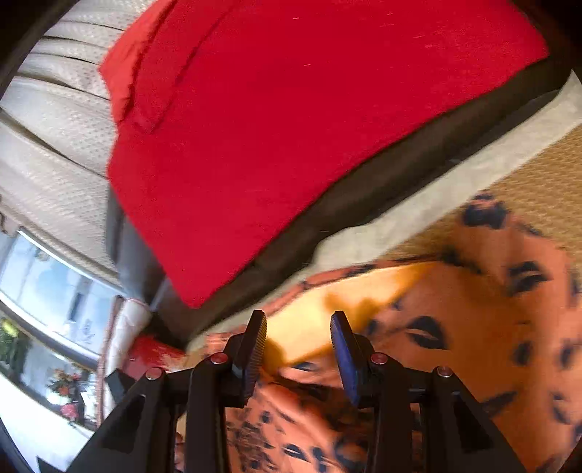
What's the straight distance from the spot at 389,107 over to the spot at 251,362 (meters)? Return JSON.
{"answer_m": 0.278}

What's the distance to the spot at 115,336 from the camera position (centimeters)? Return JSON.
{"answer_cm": 48.2}

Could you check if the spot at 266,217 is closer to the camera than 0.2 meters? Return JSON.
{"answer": false}

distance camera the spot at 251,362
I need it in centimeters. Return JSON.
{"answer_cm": 8.0}

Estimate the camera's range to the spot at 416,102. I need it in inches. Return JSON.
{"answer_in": 7.4}

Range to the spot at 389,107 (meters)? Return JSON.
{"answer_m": 0.204}

